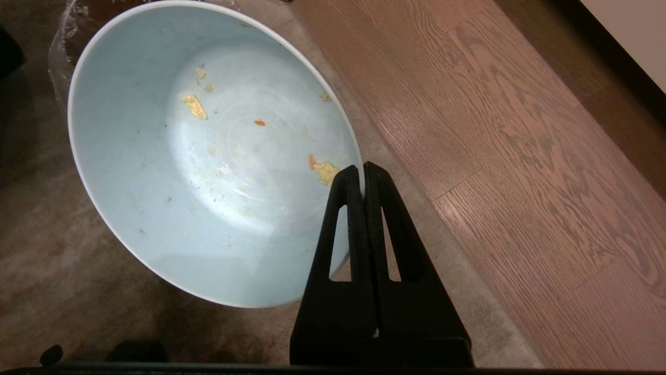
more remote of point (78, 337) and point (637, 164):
point (637, 164)
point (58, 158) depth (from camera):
71 cm
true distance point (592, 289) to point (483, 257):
24 cm
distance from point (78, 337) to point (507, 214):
90 cm
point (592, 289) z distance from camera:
70 cm
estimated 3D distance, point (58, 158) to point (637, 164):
129 cm
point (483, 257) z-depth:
70 cm
